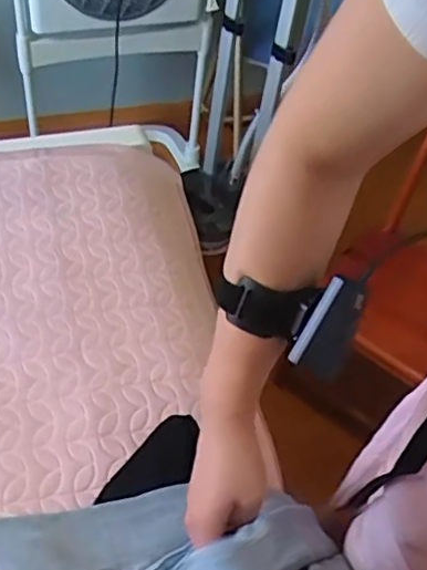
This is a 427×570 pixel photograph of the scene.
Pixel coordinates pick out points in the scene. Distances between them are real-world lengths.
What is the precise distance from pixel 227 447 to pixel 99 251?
569 millimetres

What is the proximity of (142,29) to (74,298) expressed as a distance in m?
0.733

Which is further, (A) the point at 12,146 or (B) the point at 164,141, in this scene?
(B) the point at 164,141

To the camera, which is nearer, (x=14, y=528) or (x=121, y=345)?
(x=14, y=528)

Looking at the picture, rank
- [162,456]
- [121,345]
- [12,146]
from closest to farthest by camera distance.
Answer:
[162,456] → [121,345] → [12,146]

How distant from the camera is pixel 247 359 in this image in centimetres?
45.3

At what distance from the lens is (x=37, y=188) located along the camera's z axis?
102.1cm

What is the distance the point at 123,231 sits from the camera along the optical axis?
0.993 metres

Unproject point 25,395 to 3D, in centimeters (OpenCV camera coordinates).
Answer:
(-23.9, 14.1, 81.6)

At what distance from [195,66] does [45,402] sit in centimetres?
101.1

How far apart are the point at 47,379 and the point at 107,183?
0.350 metres

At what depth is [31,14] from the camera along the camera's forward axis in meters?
1.289

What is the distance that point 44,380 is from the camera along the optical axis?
0.832m

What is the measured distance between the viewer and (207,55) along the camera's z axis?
153.3 cm

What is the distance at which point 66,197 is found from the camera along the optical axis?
39.76 inches

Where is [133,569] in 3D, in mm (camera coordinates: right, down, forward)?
(-70, 248, 559)

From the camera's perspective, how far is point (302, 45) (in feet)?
3.935

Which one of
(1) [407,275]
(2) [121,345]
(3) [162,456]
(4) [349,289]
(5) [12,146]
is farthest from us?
(1) [407,275]

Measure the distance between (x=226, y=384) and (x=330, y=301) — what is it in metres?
0.091

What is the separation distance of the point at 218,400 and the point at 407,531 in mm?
266

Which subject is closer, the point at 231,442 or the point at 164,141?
the point at 231,442

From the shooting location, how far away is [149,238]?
100.8 cm

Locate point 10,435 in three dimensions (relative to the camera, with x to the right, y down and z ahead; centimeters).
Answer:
(-24.8, 18.3, 77.8)
